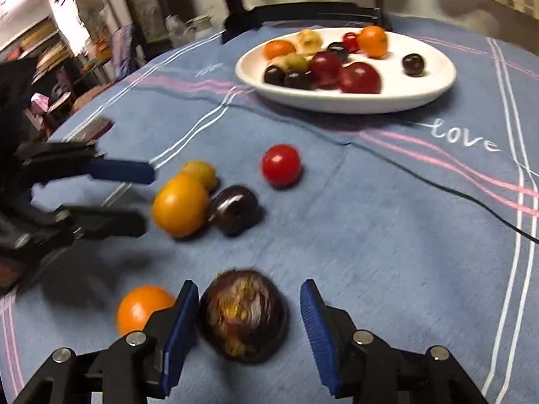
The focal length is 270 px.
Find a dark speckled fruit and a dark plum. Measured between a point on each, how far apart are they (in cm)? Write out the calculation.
Dark speckled fruit: pixel (242, 322), depth ~ 11.0 cm
Dark plum: pixel (233, 204), depth ~ 16.0 cm
Gap across the image ~ 5.4 cm
Depth gap = 16.0 - 11.0 = 5.0 cm
Straight-line distance = sqrt(gap across the image**2 + depth gap**2) = sqrt(5.4**2 + 5.0**2) = 7.4 cm
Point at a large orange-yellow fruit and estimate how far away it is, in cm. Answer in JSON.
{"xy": [180, 205], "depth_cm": 16.4}
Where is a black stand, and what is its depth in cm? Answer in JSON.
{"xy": [298, 8], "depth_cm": 42.5}
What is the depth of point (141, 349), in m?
0.07
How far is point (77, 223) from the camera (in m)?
0.12
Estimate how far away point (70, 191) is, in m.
0.27
